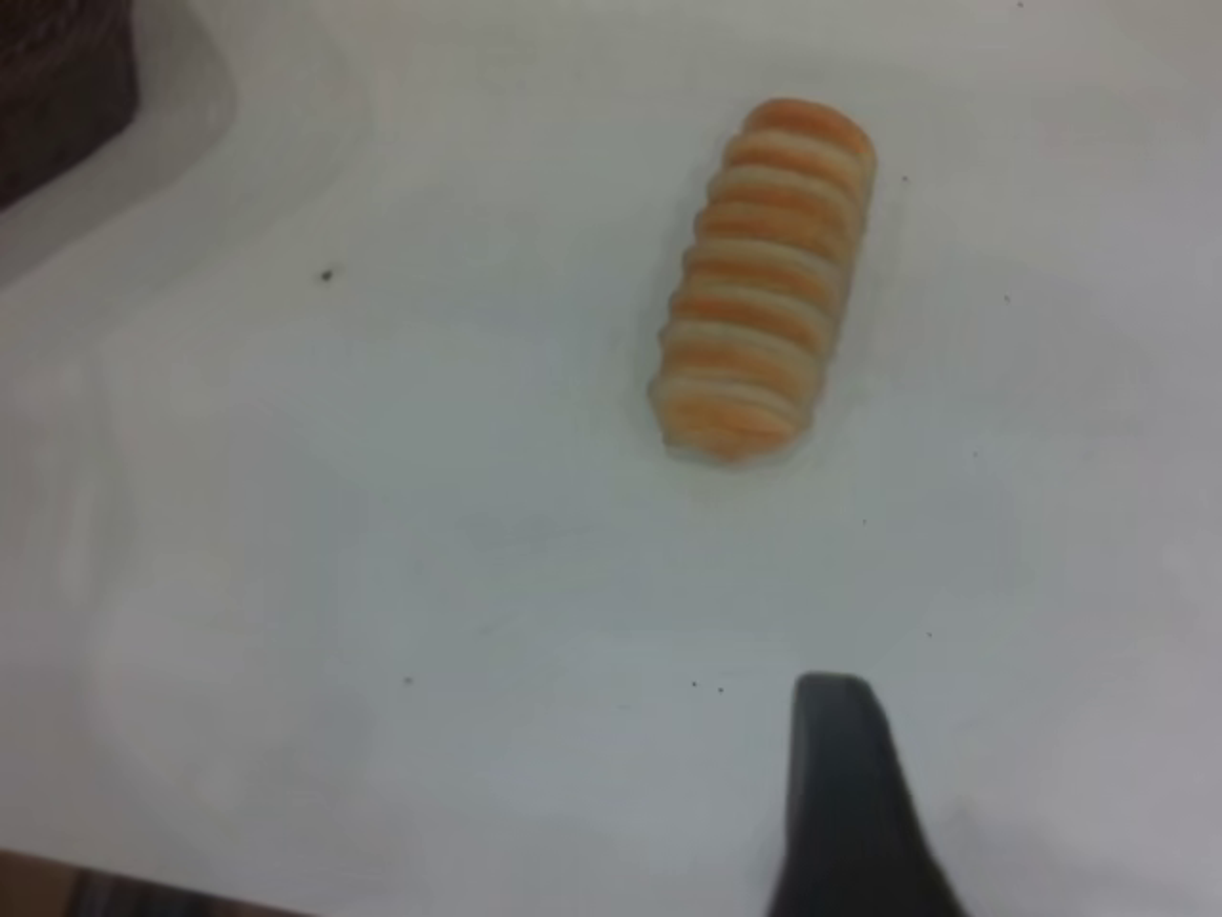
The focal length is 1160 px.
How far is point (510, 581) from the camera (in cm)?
44.5
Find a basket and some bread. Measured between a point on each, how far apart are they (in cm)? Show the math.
Basket: at (60, 98), depth ≈ 46.3 cm
Bread: at (764, 277), depth ≈ 42.5 cm
Offset across the image ≈ 28.4 cm
Depth offset = 46.3 − 42.5 = 3.8 cm
Distance = √(offset across the image² + depth offset²) = √(28.4² + 3.8²) = 28.7 cm
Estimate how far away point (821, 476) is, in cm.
44.5
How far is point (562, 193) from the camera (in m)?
0.491
